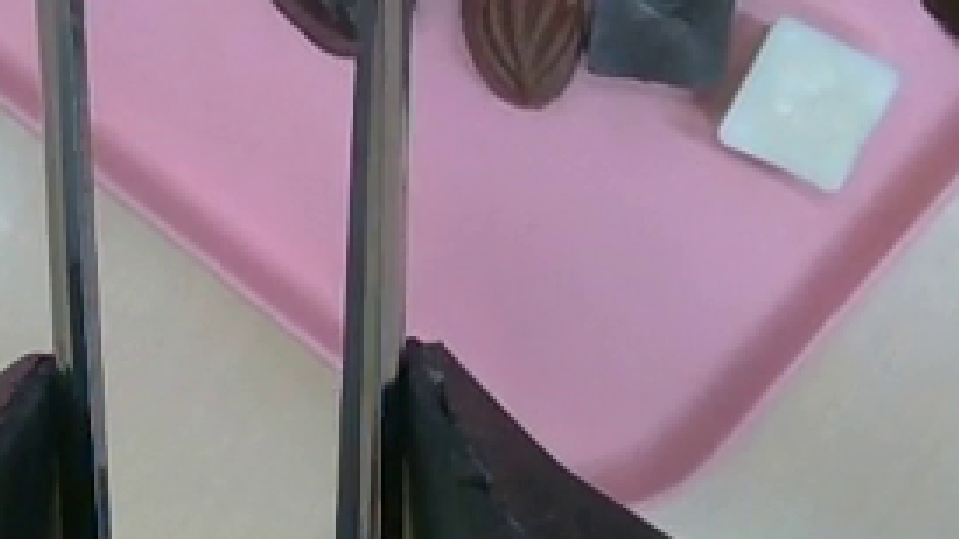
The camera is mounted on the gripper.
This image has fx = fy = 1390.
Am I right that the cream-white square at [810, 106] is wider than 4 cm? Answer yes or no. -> no
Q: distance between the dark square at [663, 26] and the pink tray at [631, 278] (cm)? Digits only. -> 5.4
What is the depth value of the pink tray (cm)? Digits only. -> 28.6
